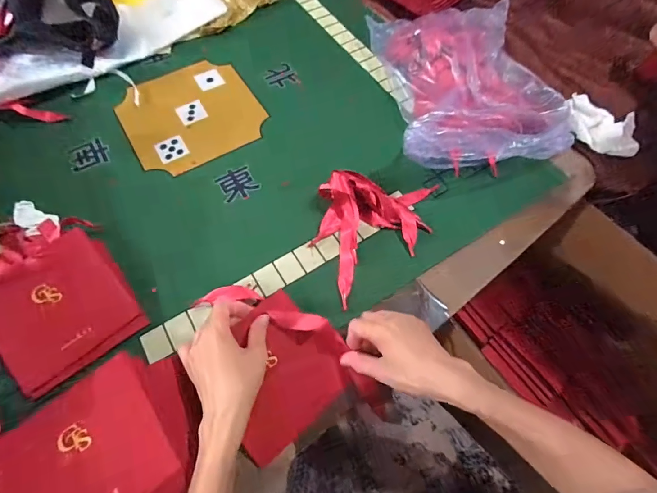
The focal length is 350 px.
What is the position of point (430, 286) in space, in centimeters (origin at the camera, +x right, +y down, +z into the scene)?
(14.0, 5.4, 46.9)

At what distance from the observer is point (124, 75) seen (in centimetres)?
60.0

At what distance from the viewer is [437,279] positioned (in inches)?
18.68

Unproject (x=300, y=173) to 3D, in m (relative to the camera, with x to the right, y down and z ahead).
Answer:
(-0.050, -0.132, 0.621)

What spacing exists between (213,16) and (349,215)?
1.671 feet

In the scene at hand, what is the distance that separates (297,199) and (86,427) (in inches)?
16.84

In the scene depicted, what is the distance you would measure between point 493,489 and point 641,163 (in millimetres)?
564

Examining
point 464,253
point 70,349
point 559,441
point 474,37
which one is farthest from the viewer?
point 474,37

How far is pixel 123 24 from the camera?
2.036ft

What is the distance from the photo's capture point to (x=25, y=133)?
0.549 m

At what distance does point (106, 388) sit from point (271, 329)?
17.4 centimetres

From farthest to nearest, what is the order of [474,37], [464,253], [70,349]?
1. [474,37]
2. [464,253]
3. [70,349]

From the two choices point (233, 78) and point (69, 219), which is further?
point (233, 78)

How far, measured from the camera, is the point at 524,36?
727mm

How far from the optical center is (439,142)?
1.441 feet

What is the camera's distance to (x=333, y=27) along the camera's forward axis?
68.3cm

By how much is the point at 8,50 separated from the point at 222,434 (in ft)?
2.257

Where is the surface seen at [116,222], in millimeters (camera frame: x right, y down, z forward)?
(-303, -34, 500)

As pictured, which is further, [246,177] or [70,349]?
[246,177]

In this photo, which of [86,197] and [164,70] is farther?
[164,70]

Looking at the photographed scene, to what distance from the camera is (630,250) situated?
59.7 centimetres

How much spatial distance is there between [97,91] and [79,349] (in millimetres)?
432

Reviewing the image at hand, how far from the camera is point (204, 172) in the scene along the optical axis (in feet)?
1.840
